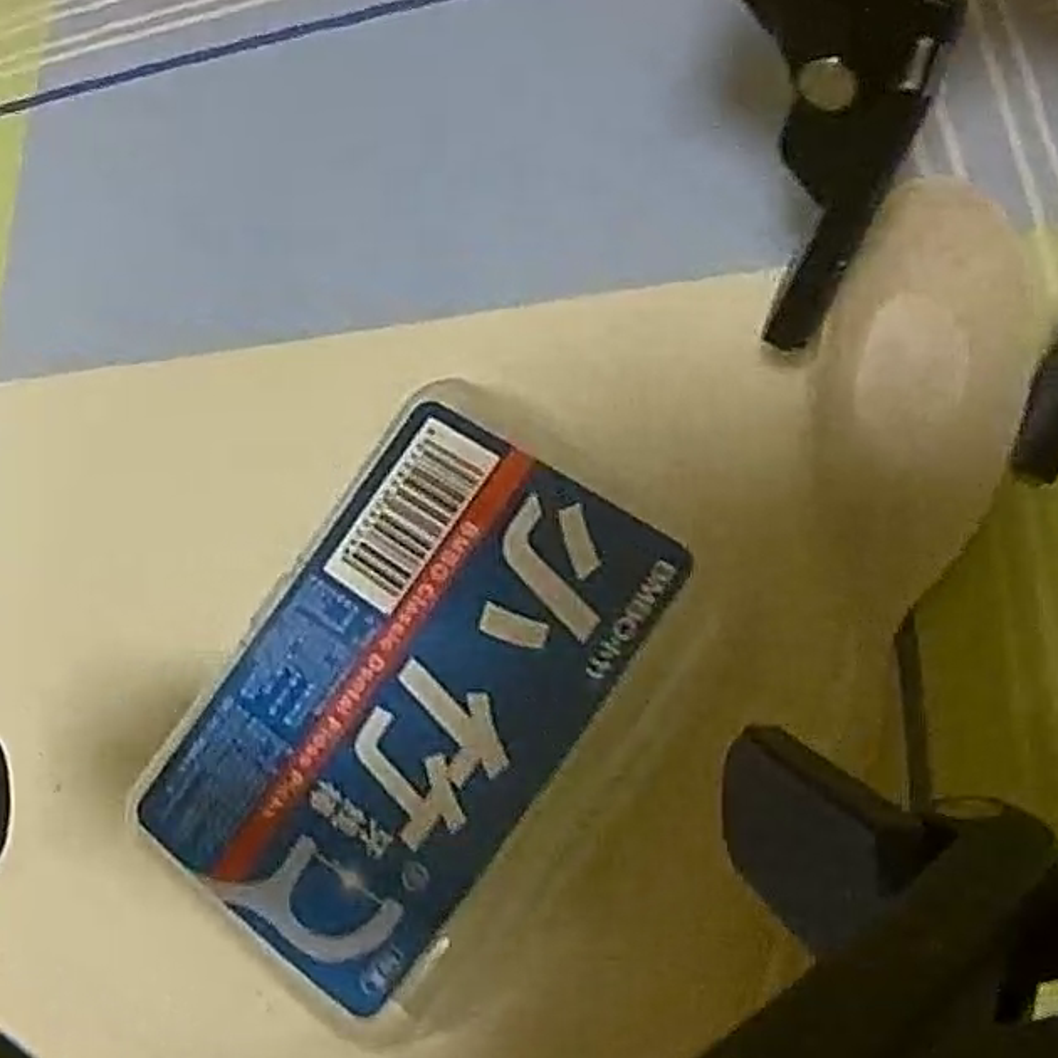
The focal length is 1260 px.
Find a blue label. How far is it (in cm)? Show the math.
Location: (424, 675)
Endpoints: (246, 925), (567, 475)
Span in the image = √((567 − 246)² + (925 − 475)²) = 553 px
Actual span ≈ 7.5 cm
Distance from the camera = focal length × actual span / span in the image = 1260 × 7.5 / 553 = 17.1 cm
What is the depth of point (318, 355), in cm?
22.7
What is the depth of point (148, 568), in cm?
22.5
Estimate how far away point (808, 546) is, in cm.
18.0
